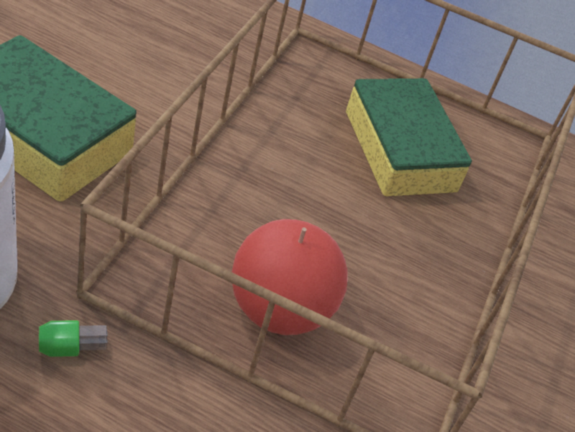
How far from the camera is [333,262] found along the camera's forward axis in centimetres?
50.1

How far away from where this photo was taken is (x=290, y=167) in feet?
2.07

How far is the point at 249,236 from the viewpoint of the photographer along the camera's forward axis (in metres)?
0.51

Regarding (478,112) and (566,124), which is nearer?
(566,124)

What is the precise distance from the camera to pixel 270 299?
449 millimetres

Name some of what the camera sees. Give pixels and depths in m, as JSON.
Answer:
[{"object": "sponge", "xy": [60, 120], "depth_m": 0.561}]

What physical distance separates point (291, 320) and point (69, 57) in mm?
292

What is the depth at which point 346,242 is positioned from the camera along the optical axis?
23.27 inches

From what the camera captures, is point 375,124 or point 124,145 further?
point 375,124

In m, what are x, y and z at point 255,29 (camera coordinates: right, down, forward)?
(-0.026, -0.151, 0.734)

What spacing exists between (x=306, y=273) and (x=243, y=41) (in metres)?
0.29

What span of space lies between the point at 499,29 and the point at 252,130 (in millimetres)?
197

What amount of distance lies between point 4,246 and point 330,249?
6.89 inches

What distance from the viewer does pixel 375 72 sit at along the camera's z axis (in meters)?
0.73

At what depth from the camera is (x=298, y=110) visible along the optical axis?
26.54 inches

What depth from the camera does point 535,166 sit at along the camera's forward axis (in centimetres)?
67.6

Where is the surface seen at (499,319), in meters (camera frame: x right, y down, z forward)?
(0.110, 0.053, 0.468)

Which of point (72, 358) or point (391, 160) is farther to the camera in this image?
point (391, 160)
